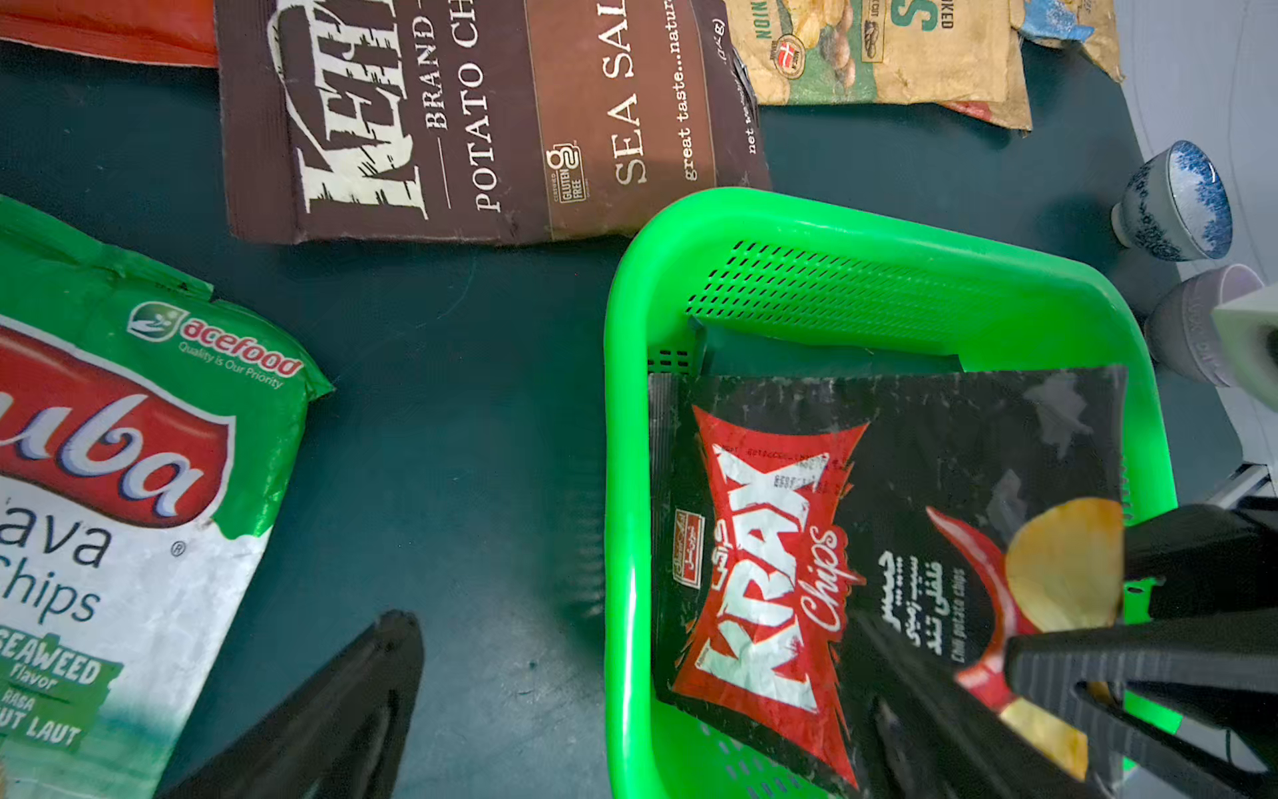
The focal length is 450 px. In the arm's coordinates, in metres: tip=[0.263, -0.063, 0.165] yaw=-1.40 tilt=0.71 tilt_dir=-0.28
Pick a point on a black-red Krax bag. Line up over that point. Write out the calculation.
Black-red Krax bag: pixel (797, 554)
Where the gripper would land: (530, 536)
Gap right in the image ≈ 0.102 m
Gap up in the image ≈ 0.000 m
Image right, in the arm's axes = (cos(yaw), sin(yaw)) = (cos(-1.40), sin(-1.40)) = (0.170, -0.985)
Image up, in the arm's axes = (-sin(yaw), cos(yaw)) = (0.985, 0.170)
Move = gap right · image right + gap up · image up = 0.102 · (0.170, -0.985) + 0.000 · (0.985, 0.170) = (0.017, -0.100) m
Target = tip + move = (0.263, -0.063) + (0.017, -0.100) = (0.280, -0.163) m
Length of the move = √(0.017² + (-0.100)²) = 0.101 m
Lined up before moving (within 0.02 m)? 0.101 ≥ 0.02, so no
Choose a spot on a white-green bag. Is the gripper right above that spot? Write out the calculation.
White-green bag: pixel (124, 517)
Where the gripper would land: (530, 536)
Gap right in the image ≈ -0.157 m
Gap up in the image ≈ 0.017 m
Image right, in the arm's axes = (cos(yaw), sin(yaw)) = (cos(-1.40), sin(-1.40)) = (0.170, -0.985)
Image up, in the arm's axes = (-sin(yaw), cos(yaw)) = (0.985, 0.170)
Move = gap right · image right + gap up · image up = -0.157 · (0.170, -0.985) + 0.017 · (0.985, 0.170) = (-0.010, 0.158) m
Target = tip + move = (0.263, -0.063) + (-0.010, 0.158) = (0.253, 0.095) m
Length of the move = √((-0.010)² + 0.158²) = 0.158 m
Lined up (within 0.02 m)? 0.158 ≥ 0.02, so no
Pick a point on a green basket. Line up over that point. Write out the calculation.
Green basket: pixel (624, 414)
Where the gripper would land: (530, 536)
Gap right in the image ≈ 0.019 m
Gap up in the image ≈ 0.053 m
Image right, in the arm's axes = (cos(yaw), sin(yaw)) = (cos(-1.40), sin(-1.40)) = (0.170, -0.985)
Image up, in the arm's axes = (-sin(yaw), cos(yaw)) = (0.985, 0.170)
Move = gap right · image right + gap up · image up = 0.019 · (0.170, -0.985) + 0.053 · (0.985, 0.170) = (0.055, -0.010) m
Target = tip + move = (0.263, -0.063) + (0.055, -0.010) = (0.318, -0.073) m
Length of the move = √(0.055² + (-0.010)²) = 0.056 m
Lined up before moving (within 0.02 m)? 0.056 ≥ 0.02, so no
